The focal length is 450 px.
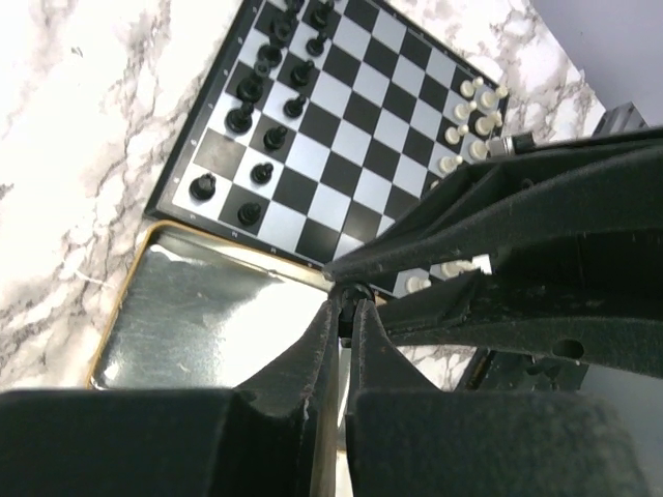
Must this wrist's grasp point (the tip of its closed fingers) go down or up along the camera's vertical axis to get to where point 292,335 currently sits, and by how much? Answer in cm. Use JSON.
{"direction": "down", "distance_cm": 5.0}

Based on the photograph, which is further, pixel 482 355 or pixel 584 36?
pixel 584 36

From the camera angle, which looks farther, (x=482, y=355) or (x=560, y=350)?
(x=482, y=355)

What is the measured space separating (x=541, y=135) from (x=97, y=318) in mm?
499

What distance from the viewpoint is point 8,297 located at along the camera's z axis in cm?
29.6

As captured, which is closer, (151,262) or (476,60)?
(151,262)

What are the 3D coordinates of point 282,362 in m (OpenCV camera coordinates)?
(-0.010, 0.023, 0.092)

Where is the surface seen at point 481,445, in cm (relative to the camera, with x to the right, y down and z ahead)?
(1.1, 1.4, 3.0)

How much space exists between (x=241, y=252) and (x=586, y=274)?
225 millimetres

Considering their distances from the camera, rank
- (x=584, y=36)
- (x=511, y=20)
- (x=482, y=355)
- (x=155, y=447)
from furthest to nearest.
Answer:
(x=584, y=36), (x=511, y=20), (x=482, y=355), (x=155, y=447)

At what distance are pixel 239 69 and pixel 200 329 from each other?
202mm

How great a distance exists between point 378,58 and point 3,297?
0.346 meters

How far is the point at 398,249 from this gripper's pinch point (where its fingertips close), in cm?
2.7

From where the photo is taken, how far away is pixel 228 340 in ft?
1.127

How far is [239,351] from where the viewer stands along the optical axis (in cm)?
34.5

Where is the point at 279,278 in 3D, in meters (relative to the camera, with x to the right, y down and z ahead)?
(-0.041, 0.024, 0.364)

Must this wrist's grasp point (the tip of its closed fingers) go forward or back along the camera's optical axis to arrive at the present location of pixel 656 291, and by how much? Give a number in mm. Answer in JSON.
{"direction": "back", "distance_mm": 18}

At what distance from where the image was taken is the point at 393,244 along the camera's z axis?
161 mm

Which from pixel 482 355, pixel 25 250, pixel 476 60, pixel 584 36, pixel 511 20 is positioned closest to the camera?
pixel 25 250

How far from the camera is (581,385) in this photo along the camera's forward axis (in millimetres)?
498

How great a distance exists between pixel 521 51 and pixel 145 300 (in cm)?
50.1

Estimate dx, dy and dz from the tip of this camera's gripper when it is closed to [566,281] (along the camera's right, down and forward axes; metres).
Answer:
(0.081, -0.008, 0.010)

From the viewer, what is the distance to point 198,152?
1.111 ft

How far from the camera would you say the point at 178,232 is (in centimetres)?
30.8

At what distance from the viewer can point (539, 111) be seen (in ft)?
1.741

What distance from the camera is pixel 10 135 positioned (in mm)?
308

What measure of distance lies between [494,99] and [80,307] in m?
0.422
